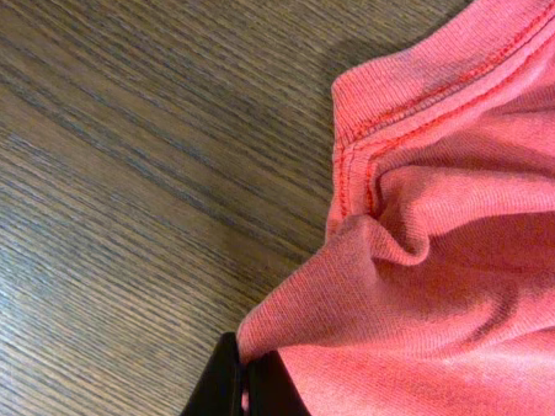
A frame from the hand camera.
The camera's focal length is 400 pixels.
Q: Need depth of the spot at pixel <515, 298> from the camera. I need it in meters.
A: Its depth is about 0.114m.
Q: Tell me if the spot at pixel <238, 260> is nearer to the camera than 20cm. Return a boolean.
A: True
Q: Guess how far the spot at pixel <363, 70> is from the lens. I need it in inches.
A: The camera is 4.4in from the spot at pixel <363, 70>.
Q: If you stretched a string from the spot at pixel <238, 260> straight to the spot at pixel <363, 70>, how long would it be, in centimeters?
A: Approximately 6.4cm.
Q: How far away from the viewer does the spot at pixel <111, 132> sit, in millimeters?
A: 112mm, roughly.
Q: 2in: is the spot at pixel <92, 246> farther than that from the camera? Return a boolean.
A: True
